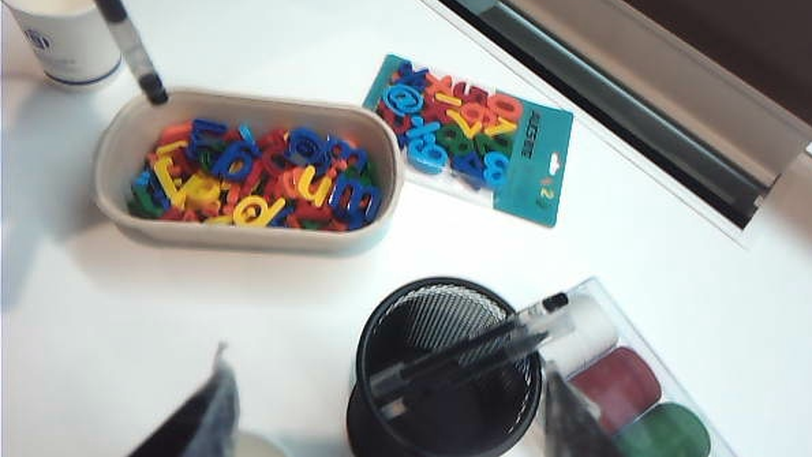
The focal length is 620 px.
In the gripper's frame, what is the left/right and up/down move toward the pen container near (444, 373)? Aligning the claw with the pen container near (444, 373) in the gripper's own frame takes 0.2 inches to the right and 7.7 inches down.
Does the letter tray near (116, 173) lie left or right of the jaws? The letter tray near (116, 173) lies to the gripper's left.
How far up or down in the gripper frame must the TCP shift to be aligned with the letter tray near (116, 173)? The gripper's vertical error to the letter tray near (116, 173), expressed in its own frame, is 5.7 inches down.
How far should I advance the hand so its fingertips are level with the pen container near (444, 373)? To be level with the pen container near (444, 373), the gripper must still advance 6.0 inches.
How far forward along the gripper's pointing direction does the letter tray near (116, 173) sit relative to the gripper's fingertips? The approach-axis offset between the TCP and the letter tray near (116, 173) is 10.2 inches.
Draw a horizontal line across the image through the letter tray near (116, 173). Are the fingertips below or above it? The fingertips appear below the letter tray near (116, 173) in the image.
